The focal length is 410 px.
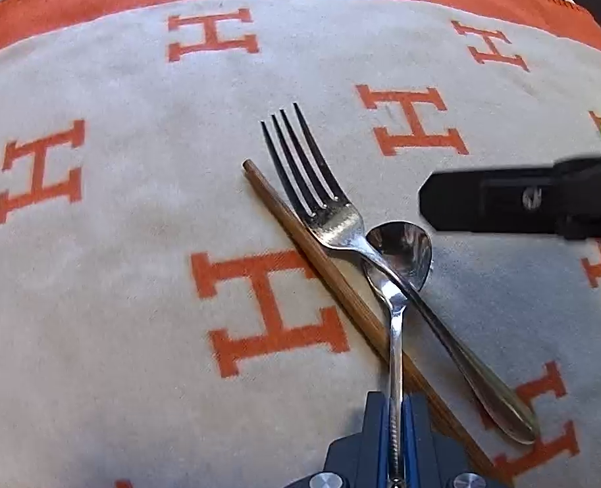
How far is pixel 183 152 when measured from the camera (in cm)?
15.5

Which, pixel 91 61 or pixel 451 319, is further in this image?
pixel 91 61

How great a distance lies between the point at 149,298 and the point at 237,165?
60mm

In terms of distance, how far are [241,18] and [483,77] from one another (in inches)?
5.43

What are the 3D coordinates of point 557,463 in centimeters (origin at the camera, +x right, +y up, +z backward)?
(10.1, -8.7, -12.1)

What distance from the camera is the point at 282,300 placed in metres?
0.136

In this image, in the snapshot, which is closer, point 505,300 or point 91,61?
point 505,300

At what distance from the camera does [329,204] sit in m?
0.148

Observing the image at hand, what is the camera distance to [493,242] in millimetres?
157

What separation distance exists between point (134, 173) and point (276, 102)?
6.6cm

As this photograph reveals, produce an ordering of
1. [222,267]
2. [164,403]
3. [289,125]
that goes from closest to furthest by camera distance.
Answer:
[164,403]
[222,267]
[289,125]

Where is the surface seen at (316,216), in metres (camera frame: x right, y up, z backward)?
(0.006, 0.010, -0.146)

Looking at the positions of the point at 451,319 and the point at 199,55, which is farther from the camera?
the point at 199,55

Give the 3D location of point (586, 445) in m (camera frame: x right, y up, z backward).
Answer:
(0.119, -0.084, -0.124)

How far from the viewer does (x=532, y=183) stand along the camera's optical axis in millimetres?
79

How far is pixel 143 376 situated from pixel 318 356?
2.32 inches

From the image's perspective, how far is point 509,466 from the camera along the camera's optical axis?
119 mm

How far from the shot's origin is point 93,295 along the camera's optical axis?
12.8 centimetres

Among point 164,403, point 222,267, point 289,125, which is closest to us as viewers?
point 164,403

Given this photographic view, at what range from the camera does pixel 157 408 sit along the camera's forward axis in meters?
0.117

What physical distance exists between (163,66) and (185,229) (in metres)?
0.089

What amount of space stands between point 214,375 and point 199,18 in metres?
0.178

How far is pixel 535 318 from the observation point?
5.73 inches
